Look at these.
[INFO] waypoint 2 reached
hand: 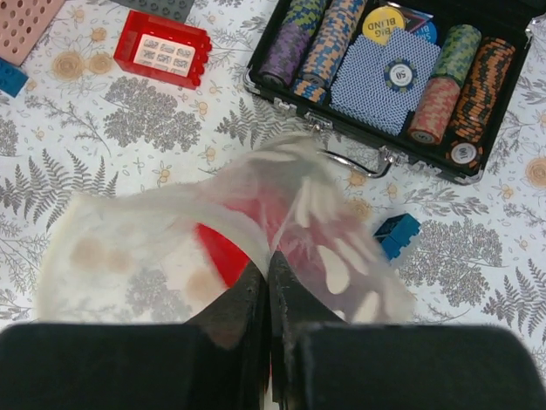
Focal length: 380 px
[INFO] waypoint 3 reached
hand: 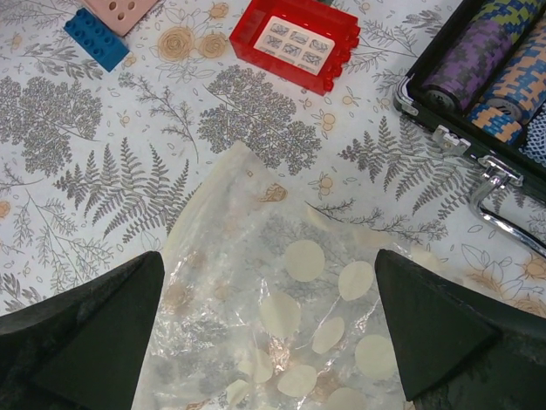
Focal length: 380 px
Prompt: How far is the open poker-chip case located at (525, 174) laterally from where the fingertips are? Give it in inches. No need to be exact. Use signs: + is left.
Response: -7

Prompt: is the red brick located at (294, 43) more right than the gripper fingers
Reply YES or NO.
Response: YES.

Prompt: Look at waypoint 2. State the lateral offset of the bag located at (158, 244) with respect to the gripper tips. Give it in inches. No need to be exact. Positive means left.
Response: 5

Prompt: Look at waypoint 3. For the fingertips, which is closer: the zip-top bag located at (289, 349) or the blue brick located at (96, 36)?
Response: zip-top bag

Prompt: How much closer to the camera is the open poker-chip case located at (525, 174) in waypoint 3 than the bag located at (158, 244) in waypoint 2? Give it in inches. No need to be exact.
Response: 7

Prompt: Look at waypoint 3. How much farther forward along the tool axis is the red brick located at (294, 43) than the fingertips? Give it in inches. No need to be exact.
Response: 11

